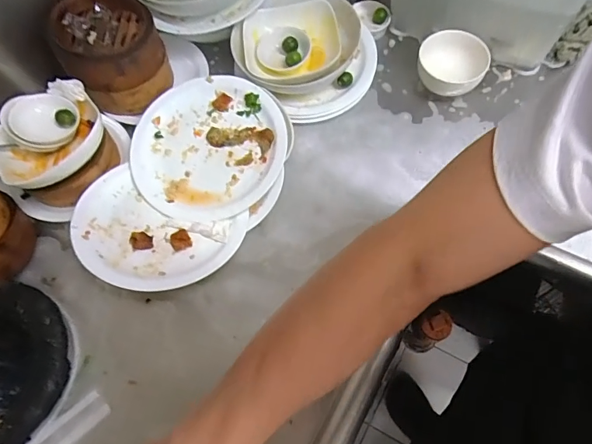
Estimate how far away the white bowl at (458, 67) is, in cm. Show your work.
Endpoints: (417, 62), (491, 62)
Real span ≈ 12.1 cm
Span in the image = 491 - 417 = 74 px
Focal length ≈ 420 px
Distance from the camera = focal length · real span / span in the image = 420 · 12.1 / 74 = 68.7 cm
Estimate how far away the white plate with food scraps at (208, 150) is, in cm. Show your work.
Endpoints: (130, 150), (288, 150)
Real span ≈ 23.4 cm
Span in the image = 288 - 130 = 158 px
Distance from the camera = focal length · real span / span in the image = 420 · 23.4 / 158 = 62.2 cm
